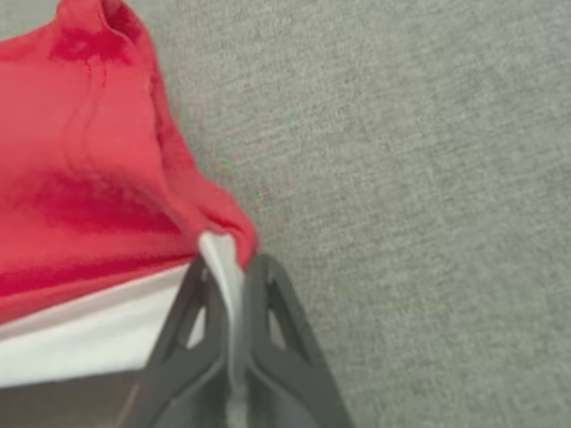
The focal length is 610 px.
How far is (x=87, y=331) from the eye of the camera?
129 mm

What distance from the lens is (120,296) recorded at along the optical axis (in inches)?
5.21

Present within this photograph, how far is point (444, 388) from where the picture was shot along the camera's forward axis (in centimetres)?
11.7

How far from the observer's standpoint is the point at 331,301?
5.16 inches

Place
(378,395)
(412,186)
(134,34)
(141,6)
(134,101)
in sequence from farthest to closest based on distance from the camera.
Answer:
(141,6)
(134,34)
(134,101)
(412,186)
(378,395)

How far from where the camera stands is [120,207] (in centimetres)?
14.3

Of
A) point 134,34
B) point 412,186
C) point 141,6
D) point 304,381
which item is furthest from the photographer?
point 141,6

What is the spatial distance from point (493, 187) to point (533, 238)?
1.4 centimetres

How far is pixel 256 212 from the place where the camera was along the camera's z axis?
0.482ft

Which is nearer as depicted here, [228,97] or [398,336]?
[398,336]

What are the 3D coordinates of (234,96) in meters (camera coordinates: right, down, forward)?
(-0.014, -0.033, 0.171)

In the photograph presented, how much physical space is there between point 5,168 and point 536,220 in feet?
0.420

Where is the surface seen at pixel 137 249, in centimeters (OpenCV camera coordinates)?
(-3.4, 0.8, 13.8)

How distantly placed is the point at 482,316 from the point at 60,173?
102 mm

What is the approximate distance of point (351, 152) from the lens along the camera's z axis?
5.93 inches

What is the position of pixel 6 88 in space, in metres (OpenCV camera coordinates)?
(-0.087, -0.039, 0.183)

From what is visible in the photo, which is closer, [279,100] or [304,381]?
[304,381]

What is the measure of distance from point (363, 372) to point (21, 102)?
12.5 centimetres

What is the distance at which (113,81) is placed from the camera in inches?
6.93

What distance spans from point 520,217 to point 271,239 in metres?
0.052

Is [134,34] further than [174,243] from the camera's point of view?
Yes

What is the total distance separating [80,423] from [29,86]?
4.21 inches

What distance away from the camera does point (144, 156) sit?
137 millimetres
